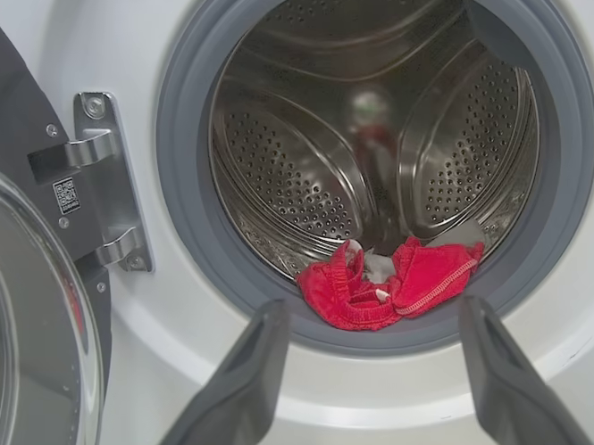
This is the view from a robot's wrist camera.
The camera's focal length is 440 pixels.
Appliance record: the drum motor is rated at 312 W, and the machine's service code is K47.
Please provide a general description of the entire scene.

A front-loading washing machine stands with its round door open to the left, revealing a shiny metal drum. Red fabric and some pale grey fabric lie at the bottom of the opening. Two dark gripper fingers extend into view from the lower edge of the photo.

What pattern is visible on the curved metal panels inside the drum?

Clusters of small round holes

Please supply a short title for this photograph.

Laundry in an Open Appliance

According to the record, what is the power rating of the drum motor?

The drum motor is rated at 312 W.

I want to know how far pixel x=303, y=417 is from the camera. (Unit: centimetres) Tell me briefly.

The range from the camera to pixel x=303, y=417 is 41.5 cm.

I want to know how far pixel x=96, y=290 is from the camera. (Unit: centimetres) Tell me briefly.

The camera sees pixel x=96, y=290 at a depth of 32.4 cm.

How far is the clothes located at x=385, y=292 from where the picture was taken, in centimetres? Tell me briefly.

The clothes located at x=385, y=292 sits 43.0 cm from the camera.

